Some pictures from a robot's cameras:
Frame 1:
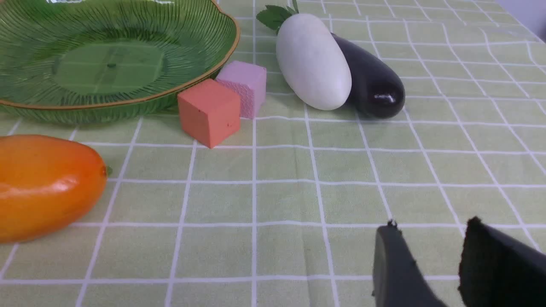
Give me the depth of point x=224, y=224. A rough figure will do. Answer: 26 centimetres or so.
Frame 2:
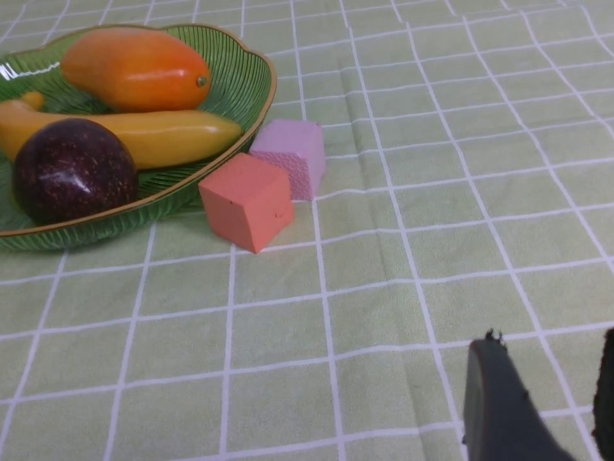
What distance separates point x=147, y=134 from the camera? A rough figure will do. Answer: About 36 centimetres.
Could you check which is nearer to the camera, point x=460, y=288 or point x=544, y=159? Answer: It looks like point x=460, y=288 is nearer.
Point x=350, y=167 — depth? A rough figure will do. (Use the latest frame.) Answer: Depth: 37 centimetres.
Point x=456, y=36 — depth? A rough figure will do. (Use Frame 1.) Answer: I'd estimate 49 centimetres.
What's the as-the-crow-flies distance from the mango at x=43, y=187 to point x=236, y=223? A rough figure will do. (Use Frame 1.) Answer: Best guess: 11 centimetres.
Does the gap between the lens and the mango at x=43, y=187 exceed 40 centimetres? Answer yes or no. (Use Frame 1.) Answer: No
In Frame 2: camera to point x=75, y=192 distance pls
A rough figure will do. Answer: About 31 centimetres.
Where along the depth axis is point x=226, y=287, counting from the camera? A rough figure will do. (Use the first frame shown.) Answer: About 23 centimetres from the camera.
